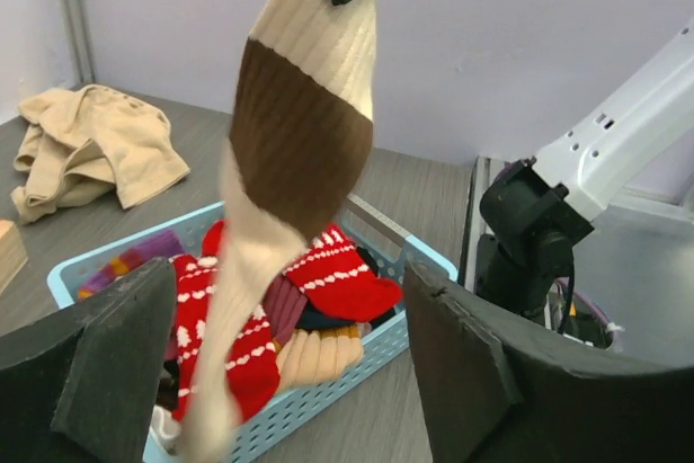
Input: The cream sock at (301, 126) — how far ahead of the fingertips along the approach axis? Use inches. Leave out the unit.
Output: 2.4
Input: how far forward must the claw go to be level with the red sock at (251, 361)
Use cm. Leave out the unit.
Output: 5.1
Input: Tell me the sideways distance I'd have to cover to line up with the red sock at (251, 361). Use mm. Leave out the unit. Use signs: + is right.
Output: -27
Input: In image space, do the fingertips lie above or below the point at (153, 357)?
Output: above
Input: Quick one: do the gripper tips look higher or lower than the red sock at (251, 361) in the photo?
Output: higher
